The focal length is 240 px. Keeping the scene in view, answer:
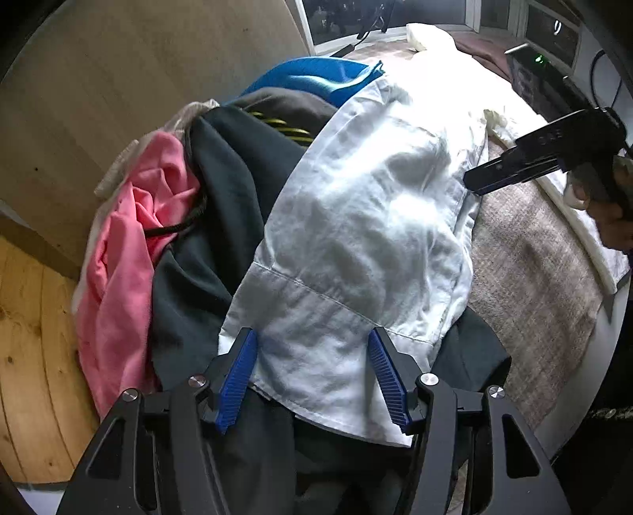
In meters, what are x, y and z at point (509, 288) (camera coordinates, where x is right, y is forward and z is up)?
(0.191, 0.178, -0.020)

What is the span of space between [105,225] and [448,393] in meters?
0.242

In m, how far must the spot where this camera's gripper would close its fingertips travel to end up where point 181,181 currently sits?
0.125

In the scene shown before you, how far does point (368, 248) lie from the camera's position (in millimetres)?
105

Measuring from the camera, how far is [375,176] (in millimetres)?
117

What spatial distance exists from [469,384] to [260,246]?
0.430ft

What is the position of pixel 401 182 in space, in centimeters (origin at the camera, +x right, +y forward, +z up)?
(5.2, 12.9, 5.0)

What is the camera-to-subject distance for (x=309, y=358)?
10.1 cm

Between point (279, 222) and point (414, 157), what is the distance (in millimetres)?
97

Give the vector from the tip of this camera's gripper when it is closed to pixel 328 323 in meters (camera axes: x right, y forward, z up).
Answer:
(0.007, -0.028, 0.011)

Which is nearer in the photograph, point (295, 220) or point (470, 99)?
point (295, 220)

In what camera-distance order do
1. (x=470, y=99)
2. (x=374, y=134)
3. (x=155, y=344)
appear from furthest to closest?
(x=470, y=99)
(x=374, y=134)
(x=155, y=344)

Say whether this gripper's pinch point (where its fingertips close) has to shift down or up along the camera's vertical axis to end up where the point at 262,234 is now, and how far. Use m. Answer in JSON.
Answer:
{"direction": "up", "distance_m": 0.051}

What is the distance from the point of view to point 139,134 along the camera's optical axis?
0.776ft

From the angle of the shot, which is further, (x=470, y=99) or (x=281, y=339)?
(x=470, y=99)

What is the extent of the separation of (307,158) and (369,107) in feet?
0.231

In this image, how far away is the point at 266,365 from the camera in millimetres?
105

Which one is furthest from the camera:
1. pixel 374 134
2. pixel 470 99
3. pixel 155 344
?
pixel 470 99

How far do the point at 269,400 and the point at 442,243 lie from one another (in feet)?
0.396

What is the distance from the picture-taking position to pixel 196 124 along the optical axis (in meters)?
0.153

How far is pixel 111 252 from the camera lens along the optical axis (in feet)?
0.324

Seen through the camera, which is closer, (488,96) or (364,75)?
(364,75)

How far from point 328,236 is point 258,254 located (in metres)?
0.033

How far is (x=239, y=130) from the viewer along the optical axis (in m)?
0.142

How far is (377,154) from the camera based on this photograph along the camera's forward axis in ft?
0.410

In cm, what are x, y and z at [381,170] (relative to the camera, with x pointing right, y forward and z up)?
(3.8, 12.1, 5.3)

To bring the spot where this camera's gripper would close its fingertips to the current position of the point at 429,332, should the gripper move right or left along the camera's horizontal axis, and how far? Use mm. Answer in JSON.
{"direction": "right", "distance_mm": 58}
